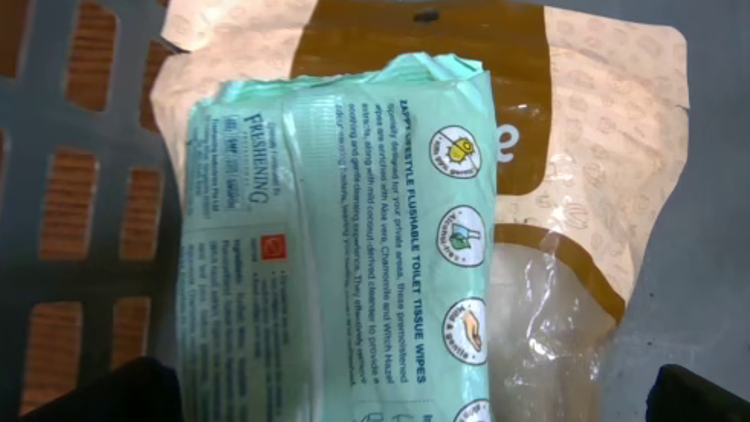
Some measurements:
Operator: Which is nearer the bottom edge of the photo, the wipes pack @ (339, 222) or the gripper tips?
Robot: The gripper tips.
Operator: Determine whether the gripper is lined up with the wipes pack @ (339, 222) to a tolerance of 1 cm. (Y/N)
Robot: N.
